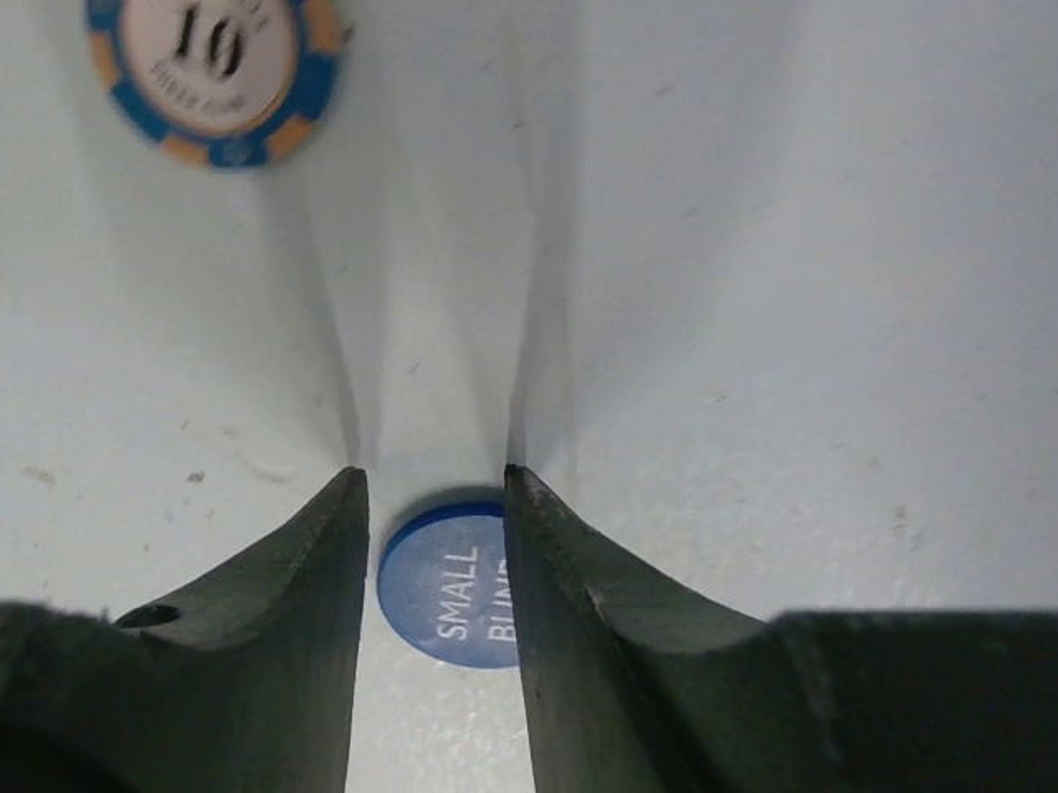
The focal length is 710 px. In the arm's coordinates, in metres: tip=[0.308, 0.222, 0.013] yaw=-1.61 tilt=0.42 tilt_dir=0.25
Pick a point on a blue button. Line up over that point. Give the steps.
Blue button: at (443, 577)
Spot straight below the gripper: (436, 476)
Offset right in the image ≈ 0.002 m
Offset up in the image ≈ -0.026 m
Image right, in the arm's axes = (cos(yaw), sin(yaw)) = (cos(-1.61), sin(-1.61)) = (-0.039, -0.999)
Image up, in the arm's axes = (-sin(yaw), cos(yaw)) = (0.999, -0.039)
Move = offset right * image right + offset up * image up = 0.002 * (-0.039, -0.999) + (-0.026) * (0.999, -0.039) = (-0.026, -0.001) m
New position = tip + move = (0.308, 0.222) + (-0.026, -0.001) = (0.282, 0.221) m
Length of the move = sqrt((-0.026)^2 + (-0.001)^2) = 0.026 m
Lined up already (within 0.02 m)? 0.026 >= 0.02, so no
